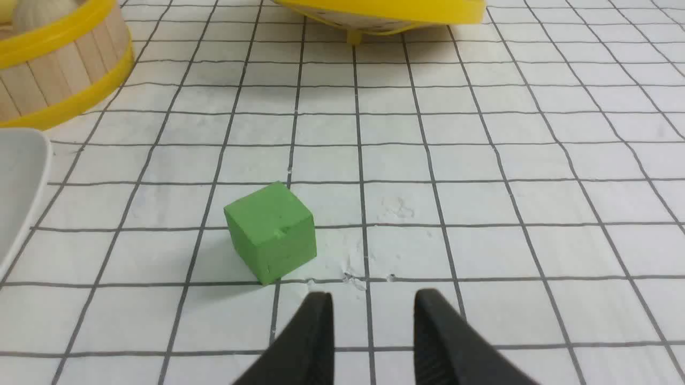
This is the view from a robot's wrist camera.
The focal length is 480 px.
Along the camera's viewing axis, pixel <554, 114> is 14.9 inches out.
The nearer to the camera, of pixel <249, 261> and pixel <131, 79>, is pixel <249, 261>.
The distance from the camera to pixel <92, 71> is 15.1 inches.
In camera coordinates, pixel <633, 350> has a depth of 9.2 inches.
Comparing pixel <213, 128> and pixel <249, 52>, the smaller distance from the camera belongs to pixel <213, 128>.
